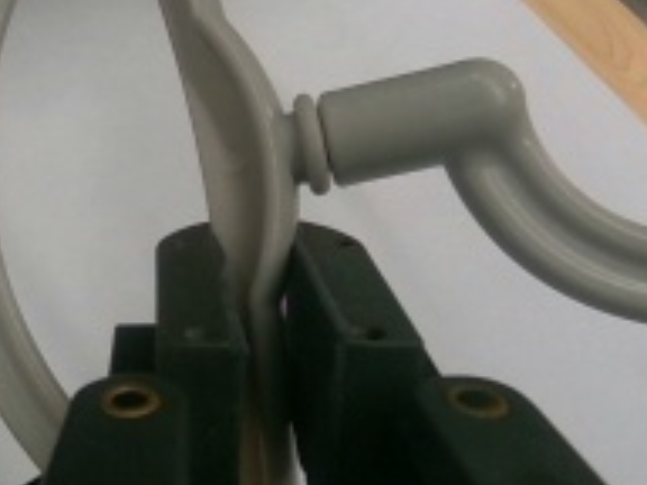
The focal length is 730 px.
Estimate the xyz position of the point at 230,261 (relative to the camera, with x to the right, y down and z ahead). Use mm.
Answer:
(-13, 3, 100)

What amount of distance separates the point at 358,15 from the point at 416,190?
10.5cm

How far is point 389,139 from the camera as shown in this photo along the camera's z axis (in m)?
0.098

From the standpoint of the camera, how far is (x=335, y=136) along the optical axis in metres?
0.097

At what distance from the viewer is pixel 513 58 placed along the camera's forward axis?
0.411 meters

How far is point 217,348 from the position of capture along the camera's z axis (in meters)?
0.076

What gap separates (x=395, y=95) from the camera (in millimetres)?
99

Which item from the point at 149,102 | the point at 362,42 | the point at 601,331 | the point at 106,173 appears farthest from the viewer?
the point at 362,42

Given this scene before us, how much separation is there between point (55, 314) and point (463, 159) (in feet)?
0.645

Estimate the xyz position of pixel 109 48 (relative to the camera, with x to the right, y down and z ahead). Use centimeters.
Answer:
(-9.7, -8.9, 32.3)

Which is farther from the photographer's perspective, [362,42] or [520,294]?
[362,42]

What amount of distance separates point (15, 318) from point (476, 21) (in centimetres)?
36.8

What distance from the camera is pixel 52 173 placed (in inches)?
11.14

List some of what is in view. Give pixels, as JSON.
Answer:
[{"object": "hanger", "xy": [237, 170]}]

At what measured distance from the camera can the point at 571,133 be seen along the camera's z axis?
39.8 cm

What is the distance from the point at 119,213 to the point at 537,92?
0.762 ft

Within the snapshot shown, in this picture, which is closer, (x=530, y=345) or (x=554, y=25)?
(x=530, y=345)

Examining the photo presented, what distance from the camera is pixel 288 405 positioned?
9.7 centimetres
